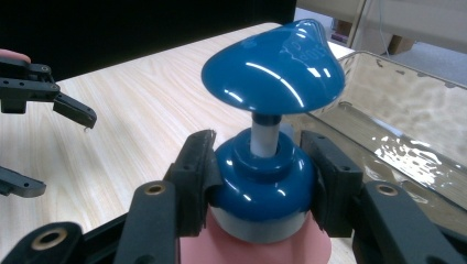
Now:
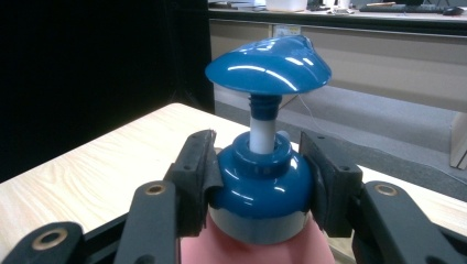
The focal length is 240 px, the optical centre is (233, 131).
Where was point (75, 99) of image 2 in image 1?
[156, 16]
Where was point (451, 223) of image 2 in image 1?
out of view
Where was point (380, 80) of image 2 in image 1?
out of view
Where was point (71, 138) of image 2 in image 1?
hidden
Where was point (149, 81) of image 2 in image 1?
[225, 12]
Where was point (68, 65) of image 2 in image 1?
out of view
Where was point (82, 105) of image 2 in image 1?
[161, 24]
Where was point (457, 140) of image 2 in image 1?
out of view
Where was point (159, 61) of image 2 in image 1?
out of view
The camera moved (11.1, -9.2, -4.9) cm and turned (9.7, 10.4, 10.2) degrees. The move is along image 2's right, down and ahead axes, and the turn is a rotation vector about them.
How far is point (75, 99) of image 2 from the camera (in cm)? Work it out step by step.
Match in image 1: (156, 16)
Lens distortion: small
Without the rotation = (156, 16) rotated by (-9.7, -10.4, -10.2) degrees = (94, 74)
Shift in y = 74 − 99 = -25 px
Pixels from centre = 74 − 131 = -57 px
Depth = (focal length × move down − pixels from centre × move ahead) ÷ shift = (240 × (-9.2) − (-57) × (-4.9)) ÷ (-25) = (-2208 − 279.3) ÷ (-25) = -2487.3 ÷ (-25) = 99.5 cm
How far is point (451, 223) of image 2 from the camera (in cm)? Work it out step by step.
Match in image 1: out of view, so can't triangulate
Estimated depth ≈ 32.9 cm
